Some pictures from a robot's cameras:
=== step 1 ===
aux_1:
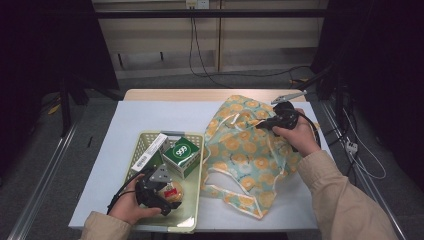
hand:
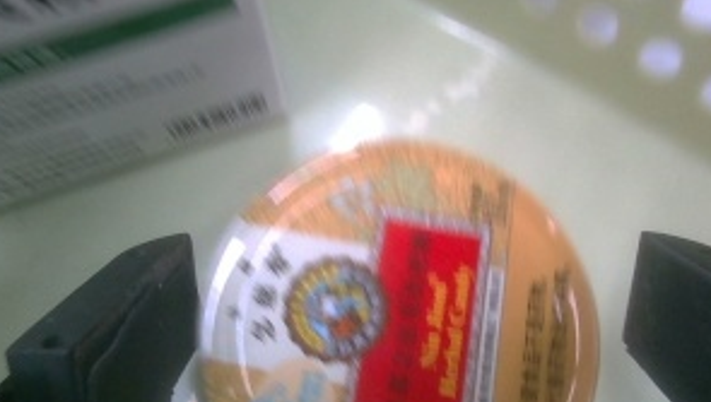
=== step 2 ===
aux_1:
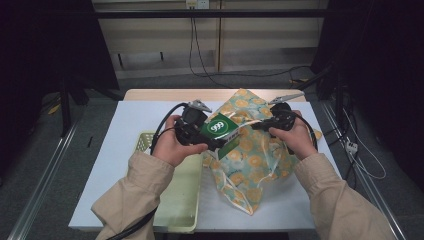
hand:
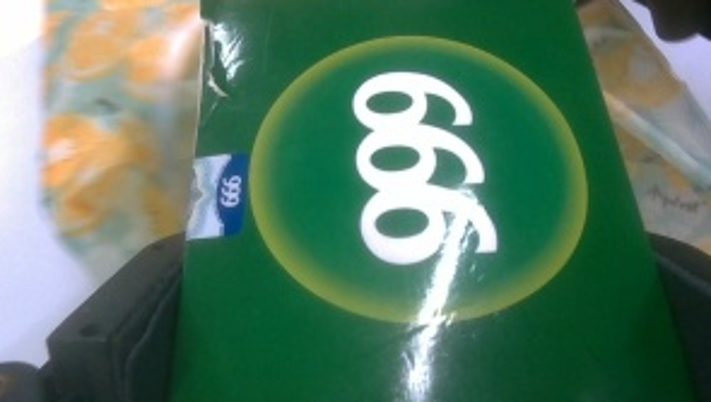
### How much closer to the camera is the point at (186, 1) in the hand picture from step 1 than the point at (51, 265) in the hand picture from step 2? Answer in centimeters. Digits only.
18.1

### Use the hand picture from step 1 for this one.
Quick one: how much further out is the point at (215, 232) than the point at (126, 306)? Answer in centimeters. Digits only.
5.6

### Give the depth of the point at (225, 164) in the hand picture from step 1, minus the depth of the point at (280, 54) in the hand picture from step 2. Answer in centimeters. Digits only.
4.1

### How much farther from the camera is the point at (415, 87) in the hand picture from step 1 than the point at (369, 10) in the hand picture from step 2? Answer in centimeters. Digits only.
4.5

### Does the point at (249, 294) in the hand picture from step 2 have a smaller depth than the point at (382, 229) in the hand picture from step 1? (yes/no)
yes

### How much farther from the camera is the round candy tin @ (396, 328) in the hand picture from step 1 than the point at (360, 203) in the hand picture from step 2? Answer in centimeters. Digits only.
2.1

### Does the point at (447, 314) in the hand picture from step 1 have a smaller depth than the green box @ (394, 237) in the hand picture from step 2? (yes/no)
no

